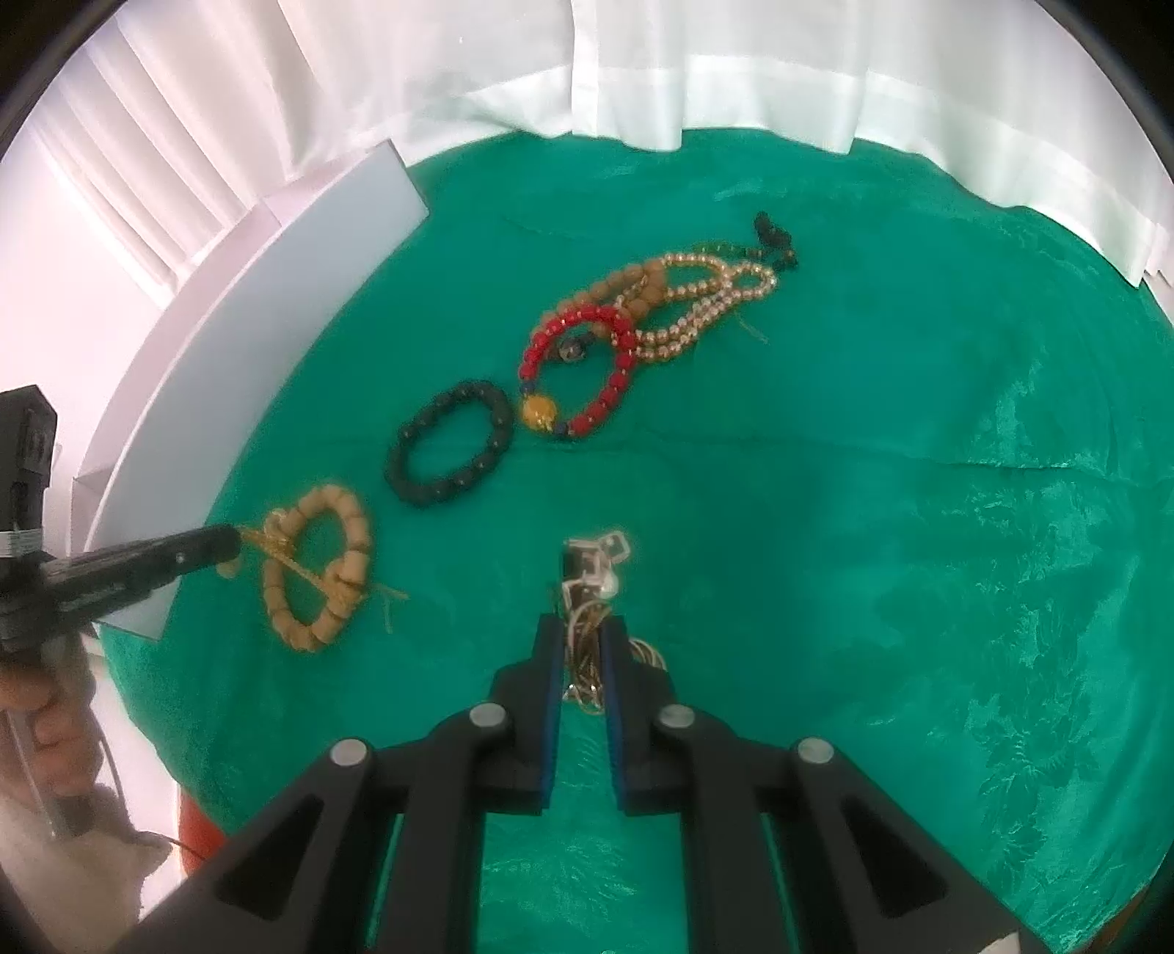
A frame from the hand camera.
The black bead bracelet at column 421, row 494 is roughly 8 cm across.
